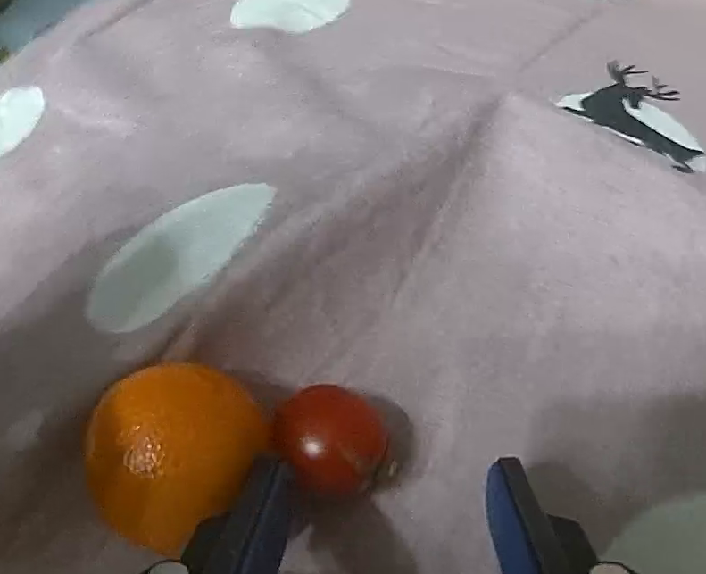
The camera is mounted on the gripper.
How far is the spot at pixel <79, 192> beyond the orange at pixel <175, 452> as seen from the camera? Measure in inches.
4.2
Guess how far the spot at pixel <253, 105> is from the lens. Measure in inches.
8.9
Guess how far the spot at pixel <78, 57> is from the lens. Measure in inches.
11.3
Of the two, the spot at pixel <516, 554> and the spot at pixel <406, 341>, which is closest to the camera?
spot at pixel <516, 554>
